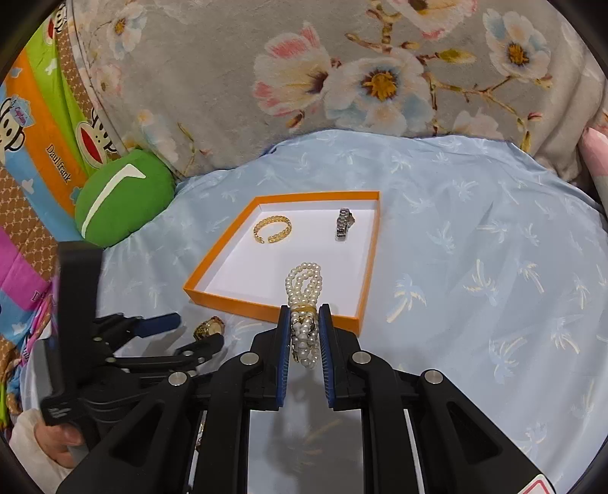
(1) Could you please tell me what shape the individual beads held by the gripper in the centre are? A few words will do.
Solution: Small and round
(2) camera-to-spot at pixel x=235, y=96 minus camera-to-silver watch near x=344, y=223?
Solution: 11.3 cm
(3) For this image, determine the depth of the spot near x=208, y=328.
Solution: 21.7 cm
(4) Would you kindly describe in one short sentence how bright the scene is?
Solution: The scene is well lit, with the objects in the middle clearly visible.
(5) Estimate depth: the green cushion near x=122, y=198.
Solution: 50.0 cm
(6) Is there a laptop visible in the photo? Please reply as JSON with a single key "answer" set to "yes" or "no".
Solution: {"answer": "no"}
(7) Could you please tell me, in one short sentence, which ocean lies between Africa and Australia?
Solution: The Indian Ocean lies between Africa and Australia.
